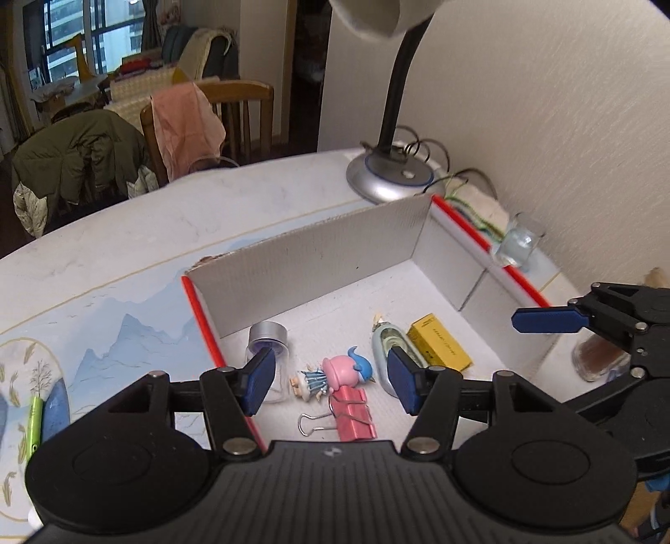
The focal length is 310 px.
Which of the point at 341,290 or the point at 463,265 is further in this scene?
the point at 341,290

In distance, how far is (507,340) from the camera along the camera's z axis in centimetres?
31.7

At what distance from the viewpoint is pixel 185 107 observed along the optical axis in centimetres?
83.0

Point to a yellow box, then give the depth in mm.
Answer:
(440, 347), 303 mm

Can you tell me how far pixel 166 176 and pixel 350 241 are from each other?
94.3 centimetres

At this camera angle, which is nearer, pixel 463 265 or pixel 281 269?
pixel 281 269

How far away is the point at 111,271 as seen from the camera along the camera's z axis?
362 millimetres

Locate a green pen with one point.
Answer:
(34, 423)

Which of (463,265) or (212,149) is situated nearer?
(463,265)

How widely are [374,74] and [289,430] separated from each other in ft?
2.943

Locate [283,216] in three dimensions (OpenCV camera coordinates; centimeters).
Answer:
(-7.2, -9.5, 46.5)

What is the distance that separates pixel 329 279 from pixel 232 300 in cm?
11.7

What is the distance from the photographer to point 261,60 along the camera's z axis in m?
1.624

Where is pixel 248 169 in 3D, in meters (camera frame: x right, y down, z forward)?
(-0.154, -0.205, 0.547)

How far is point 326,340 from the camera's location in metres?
0.336

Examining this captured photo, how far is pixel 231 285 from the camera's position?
0.275m

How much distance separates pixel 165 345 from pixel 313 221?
0.274 metres

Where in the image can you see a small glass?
(517,245)

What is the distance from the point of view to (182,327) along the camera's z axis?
1.072 ft

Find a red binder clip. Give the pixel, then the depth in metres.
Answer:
(354,412), 0.267 metres

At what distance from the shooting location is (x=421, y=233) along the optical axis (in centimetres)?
39.2

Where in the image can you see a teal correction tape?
(387, 343)

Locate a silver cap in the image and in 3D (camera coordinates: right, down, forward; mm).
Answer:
(270, 333), at (-58, 51, 288)
